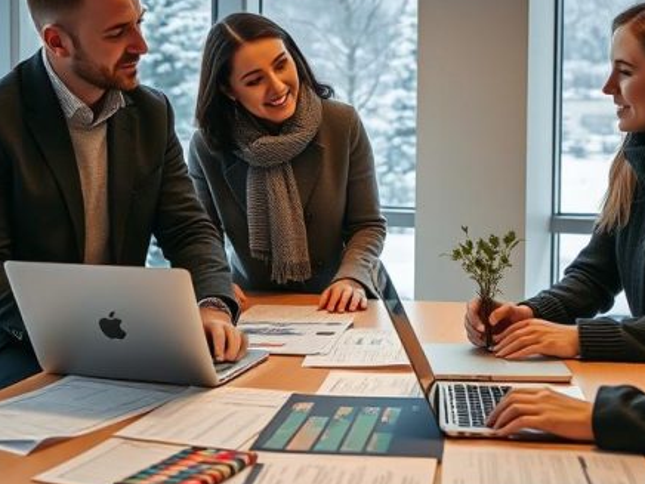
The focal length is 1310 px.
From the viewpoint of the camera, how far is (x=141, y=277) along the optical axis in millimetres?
1894

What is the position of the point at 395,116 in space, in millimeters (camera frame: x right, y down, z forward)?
(282, -486, 5067)

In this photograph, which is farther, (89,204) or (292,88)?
(292,88)

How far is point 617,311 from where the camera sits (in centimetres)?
455

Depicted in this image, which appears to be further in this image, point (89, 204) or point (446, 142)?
point (446, 142)

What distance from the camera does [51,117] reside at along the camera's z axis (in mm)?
2649

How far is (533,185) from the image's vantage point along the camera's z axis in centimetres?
470

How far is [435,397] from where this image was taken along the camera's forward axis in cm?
194

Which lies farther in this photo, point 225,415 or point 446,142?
point 446,142

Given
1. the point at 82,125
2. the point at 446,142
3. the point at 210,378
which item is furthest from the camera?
the point at 446,142

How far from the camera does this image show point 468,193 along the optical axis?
4660 millimetres

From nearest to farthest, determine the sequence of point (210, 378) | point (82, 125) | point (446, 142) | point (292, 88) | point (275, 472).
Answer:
1. point (275, 472)
2. point (210, 378)
3. point (82, 125)
4. point (292, 88)
5. point (446, 142)

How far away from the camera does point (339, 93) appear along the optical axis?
5.15 meters

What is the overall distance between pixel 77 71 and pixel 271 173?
667 millimetres

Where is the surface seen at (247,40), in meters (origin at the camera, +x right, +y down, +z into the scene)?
(-0.18, -0.49, 3.18)

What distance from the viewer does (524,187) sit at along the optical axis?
4.59m

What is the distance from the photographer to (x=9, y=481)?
5.16ft

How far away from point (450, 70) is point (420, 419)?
9.68 feet

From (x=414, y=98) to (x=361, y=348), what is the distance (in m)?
2.74

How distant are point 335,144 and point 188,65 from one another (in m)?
2.17

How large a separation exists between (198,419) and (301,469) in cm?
28

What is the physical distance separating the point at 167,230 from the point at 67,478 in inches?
52.0

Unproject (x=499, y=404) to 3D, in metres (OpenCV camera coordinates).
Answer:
(0.24, 0.22, 1.82)
